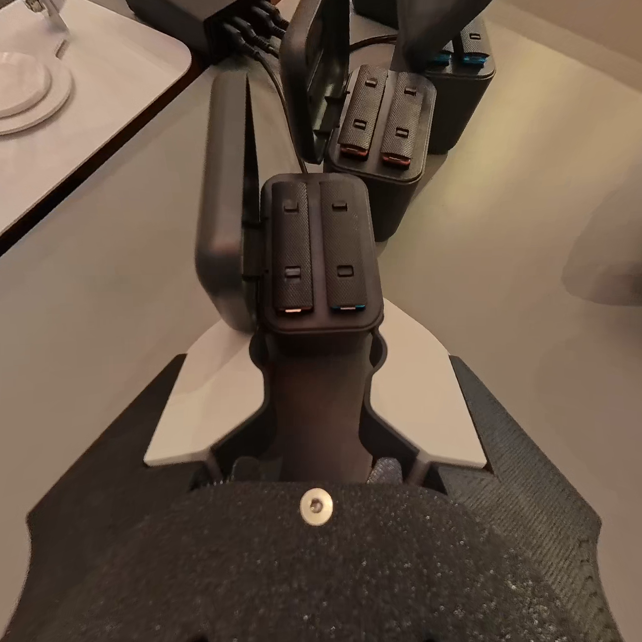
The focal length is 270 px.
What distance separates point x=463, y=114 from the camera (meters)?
0.167 meters or so.
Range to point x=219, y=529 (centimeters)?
4.6 centimeters from the camera.
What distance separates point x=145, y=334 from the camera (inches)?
5.8 inches from the camera.
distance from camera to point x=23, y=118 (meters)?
Point x=23, y=118 sits about 0.178 meters away.
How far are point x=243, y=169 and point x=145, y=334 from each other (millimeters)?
Somewhere around 116 millimeters.
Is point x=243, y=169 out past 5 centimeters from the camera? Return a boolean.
true
